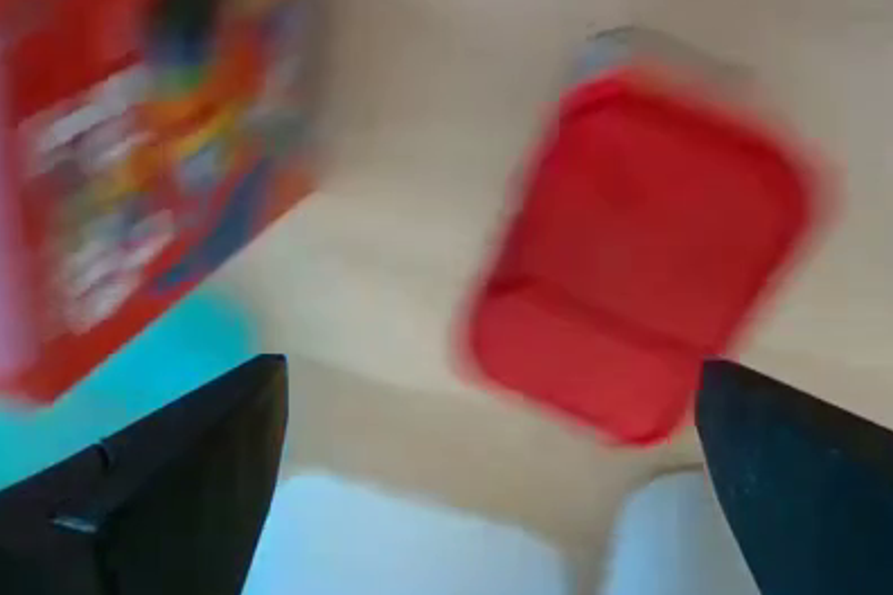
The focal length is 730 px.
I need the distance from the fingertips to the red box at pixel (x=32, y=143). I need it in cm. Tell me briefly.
7.9 cm away.
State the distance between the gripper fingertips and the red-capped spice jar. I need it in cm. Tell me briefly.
3.7 cm in a straight line.
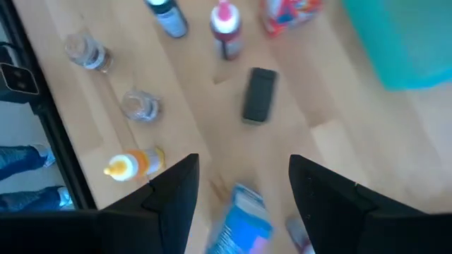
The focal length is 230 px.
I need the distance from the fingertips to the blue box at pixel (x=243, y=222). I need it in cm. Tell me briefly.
11.1 cm away.
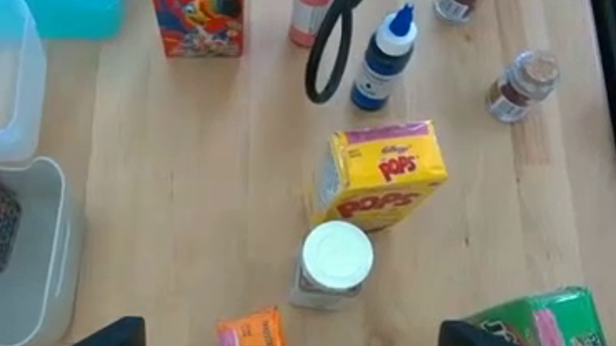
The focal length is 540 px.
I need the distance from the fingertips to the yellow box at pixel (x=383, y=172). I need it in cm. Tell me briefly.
25.1 cm away.
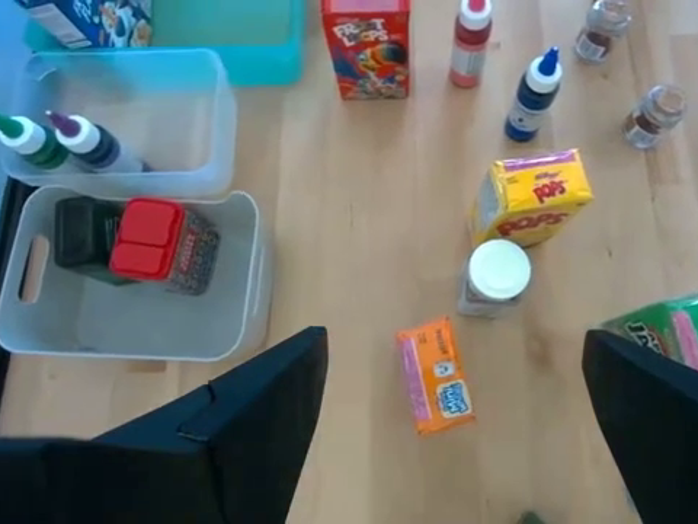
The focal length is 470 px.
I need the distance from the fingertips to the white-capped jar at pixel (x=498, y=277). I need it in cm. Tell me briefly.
23.8 cm away.
